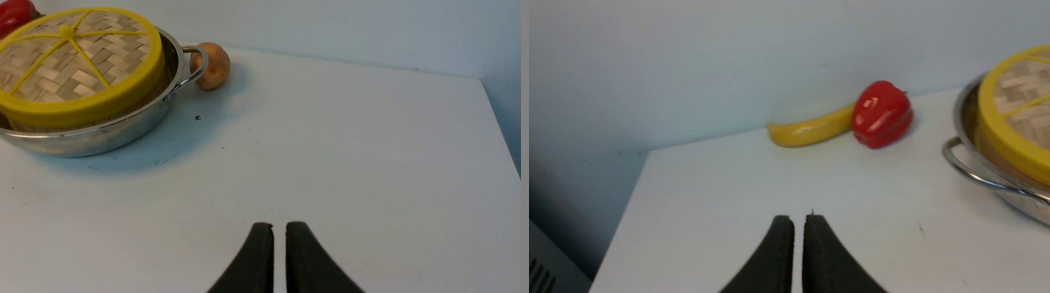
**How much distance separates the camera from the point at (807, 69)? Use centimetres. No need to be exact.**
57

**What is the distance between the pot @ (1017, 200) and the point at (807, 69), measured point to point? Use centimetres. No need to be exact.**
33

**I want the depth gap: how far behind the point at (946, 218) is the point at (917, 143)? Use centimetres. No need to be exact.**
11

